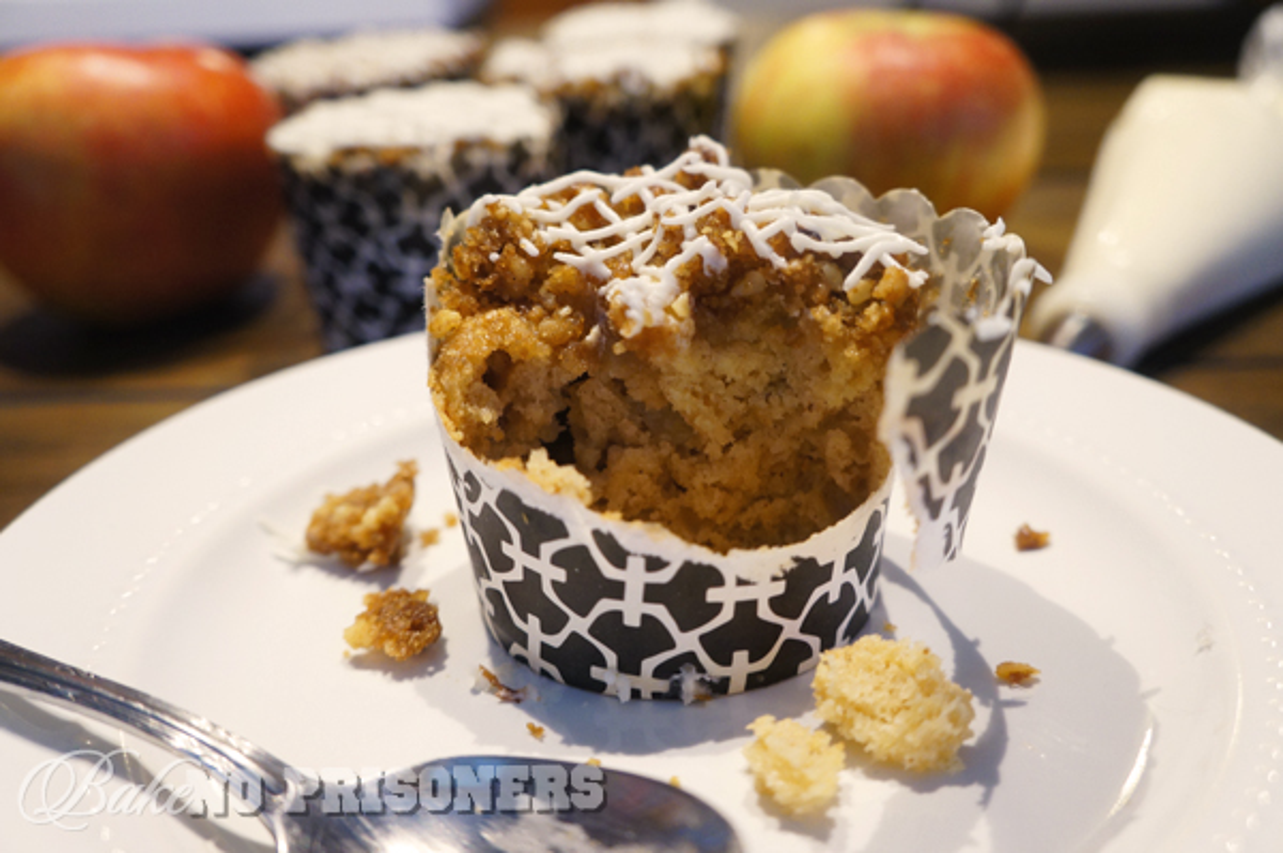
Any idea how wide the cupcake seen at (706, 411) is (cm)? 6.5 centimeters
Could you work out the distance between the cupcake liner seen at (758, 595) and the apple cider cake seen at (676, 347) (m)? 0.032 meters
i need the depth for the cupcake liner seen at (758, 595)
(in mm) 162 millimeters
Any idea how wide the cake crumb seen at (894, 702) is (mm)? 19 millimeters
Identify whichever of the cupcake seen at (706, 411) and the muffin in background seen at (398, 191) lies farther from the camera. the muffin in background
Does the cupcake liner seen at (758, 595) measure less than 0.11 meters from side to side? yes
